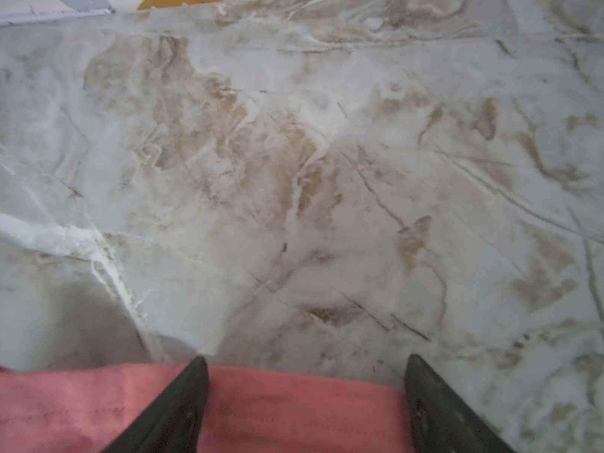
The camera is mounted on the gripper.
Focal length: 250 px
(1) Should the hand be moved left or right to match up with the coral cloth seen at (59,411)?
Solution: left
